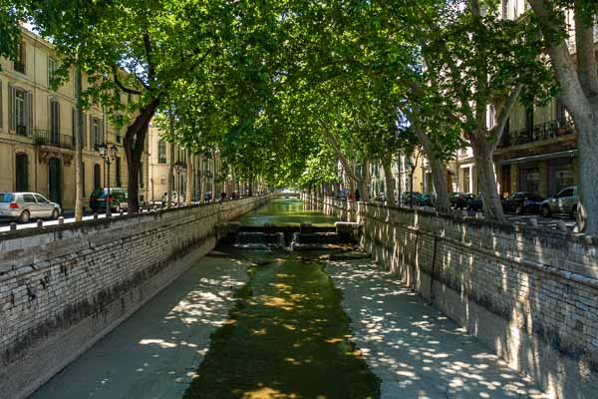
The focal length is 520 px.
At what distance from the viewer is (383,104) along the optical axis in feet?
55.8

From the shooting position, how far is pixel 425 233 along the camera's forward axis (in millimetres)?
14227

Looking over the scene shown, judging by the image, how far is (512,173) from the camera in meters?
37.5

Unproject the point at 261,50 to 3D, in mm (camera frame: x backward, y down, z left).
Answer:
(-11180, -3217, 807)

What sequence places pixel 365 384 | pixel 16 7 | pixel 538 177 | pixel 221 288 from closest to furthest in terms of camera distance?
pixel 365 384, pixel 16 7, pixel 221 288, pixel 538 177

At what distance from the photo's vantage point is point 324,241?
90.9ft

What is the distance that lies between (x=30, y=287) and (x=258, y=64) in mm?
6891

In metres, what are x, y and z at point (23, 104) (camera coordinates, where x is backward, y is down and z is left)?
(-30.69, -5.64, 16.33)

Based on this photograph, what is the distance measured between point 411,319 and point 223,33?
7441mm

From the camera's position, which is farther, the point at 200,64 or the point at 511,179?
the point at 511,179

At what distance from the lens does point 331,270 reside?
19078 millimetres

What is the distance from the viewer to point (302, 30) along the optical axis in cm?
1425

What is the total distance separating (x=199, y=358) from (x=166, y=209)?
8760mm

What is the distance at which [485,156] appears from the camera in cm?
1297

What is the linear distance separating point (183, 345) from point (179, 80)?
916cm

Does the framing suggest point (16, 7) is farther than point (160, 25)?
No

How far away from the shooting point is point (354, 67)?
48.4 feet

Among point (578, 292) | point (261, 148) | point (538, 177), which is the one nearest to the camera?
point (578, 292)

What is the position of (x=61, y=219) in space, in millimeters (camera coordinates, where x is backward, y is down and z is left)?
(-10617, 419, 4874)

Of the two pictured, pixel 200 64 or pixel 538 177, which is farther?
pixel 538 177

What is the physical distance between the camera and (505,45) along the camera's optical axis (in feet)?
37.0

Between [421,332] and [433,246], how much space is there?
3.23 metres

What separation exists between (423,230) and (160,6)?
937cm
